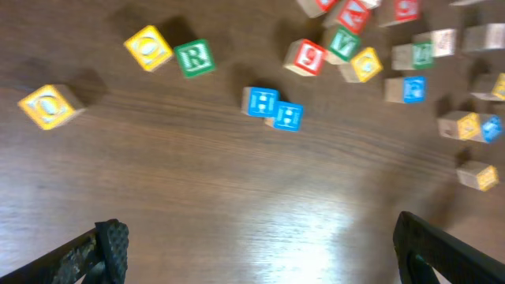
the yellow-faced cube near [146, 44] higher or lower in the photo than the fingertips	higher
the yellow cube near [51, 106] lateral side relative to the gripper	left
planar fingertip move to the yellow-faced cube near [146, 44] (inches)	left 3.9 and up 2.0
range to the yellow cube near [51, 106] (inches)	9.0
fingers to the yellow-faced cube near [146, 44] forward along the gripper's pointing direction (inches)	7.1
